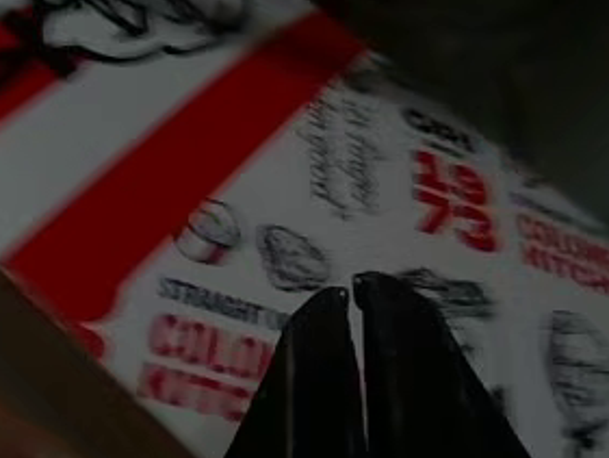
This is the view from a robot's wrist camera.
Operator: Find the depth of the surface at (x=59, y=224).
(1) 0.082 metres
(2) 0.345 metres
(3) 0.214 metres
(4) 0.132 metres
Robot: (4) 0.132 metres
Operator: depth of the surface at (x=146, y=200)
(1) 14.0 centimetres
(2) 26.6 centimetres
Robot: (1) 14.0 centimetres
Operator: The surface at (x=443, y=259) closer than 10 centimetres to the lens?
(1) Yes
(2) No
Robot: (2) No
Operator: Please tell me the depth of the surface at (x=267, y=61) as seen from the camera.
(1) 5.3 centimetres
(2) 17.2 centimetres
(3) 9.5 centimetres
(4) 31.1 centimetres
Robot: (2) 17.2 centimetres
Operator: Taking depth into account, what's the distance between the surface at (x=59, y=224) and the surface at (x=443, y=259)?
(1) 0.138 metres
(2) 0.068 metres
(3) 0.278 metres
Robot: (2) 0.068 metres
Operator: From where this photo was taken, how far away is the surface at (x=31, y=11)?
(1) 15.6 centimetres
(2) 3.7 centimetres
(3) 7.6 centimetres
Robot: (1) 15.6 centimetres
